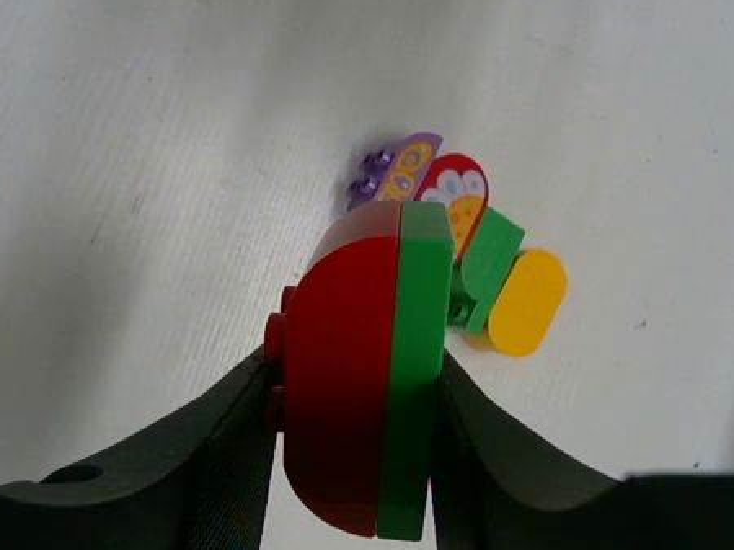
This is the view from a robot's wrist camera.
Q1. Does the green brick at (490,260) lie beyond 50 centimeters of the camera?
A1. no

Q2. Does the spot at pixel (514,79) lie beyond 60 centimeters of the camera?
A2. no

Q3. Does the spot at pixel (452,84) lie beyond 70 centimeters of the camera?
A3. no

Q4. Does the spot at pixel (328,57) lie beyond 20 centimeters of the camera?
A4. yes

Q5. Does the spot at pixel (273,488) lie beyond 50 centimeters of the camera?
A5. no

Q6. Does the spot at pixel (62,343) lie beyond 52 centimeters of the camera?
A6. no

